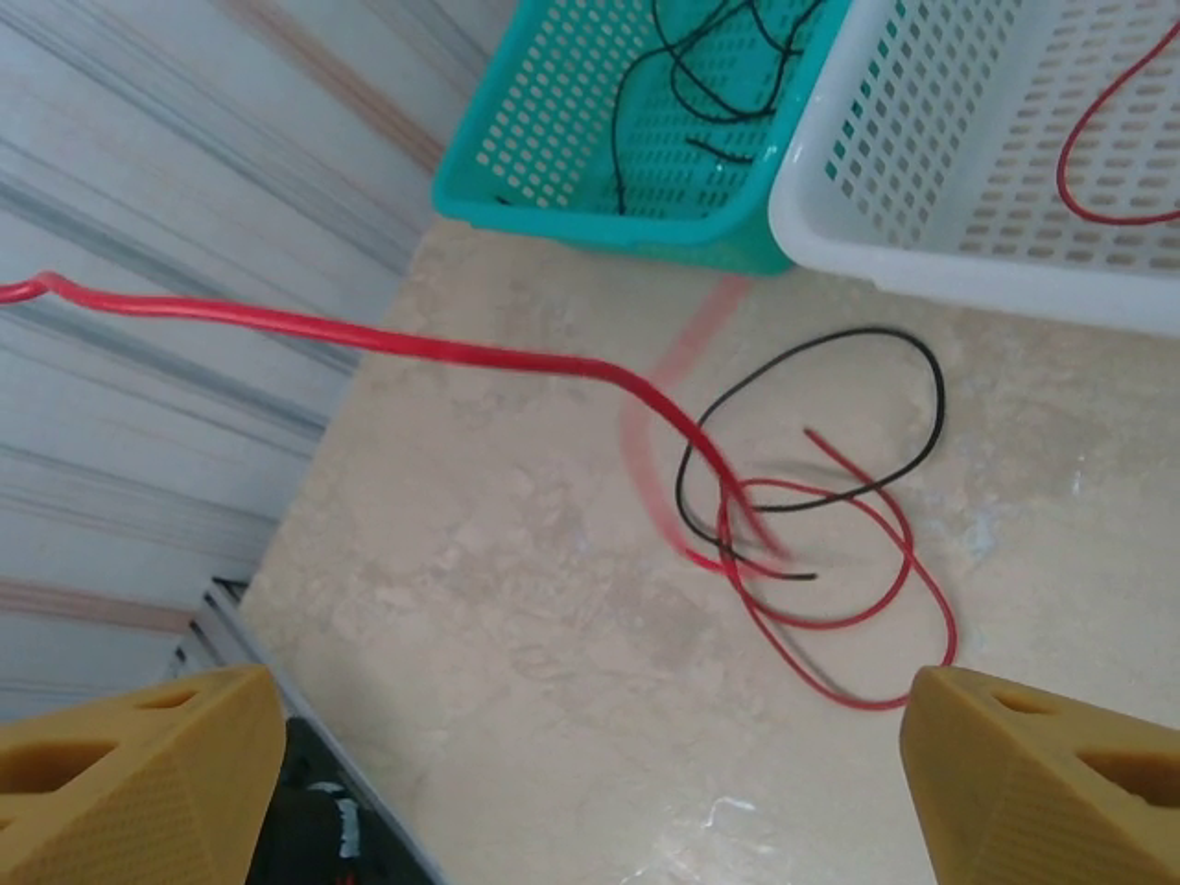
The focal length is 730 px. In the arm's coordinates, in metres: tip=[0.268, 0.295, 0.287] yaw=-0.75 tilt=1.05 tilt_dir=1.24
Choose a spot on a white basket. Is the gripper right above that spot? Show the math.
White basket: pixel (915, 185)
Where the gripper would land: (982, 759)
Offset right in the picture ≈ 0.031 m, after correcting for the viewing angle (in raw pixels, the point is left of the landing spot)
Offset up in the picture ≈ 0.257 m
Picture right, in the arm's axes = (cos(yaw), sin(yaw)) = (cos(-0.75), sin(-0.75)) = (0.732, -0.682)
Picture up, in the arm's axes = (-sin(yaw), cos(yaw)) = (0.682, 0.732)
Move = offset right × picture right + offset up × picture up = 0.031 × (0.732, -0.682) + 0.257 × (0.682, 0.732) = (0.198, 0.167) m
Target = tip + move = (0.268, 0.295) + (0.198, 0.167) = (0.466, 0.462) m
Length of the move = √(0.198² + 0.167²) = 0.259 m
Lined up (within 0.02 m)? 0.259 ≥ 0.02, so no
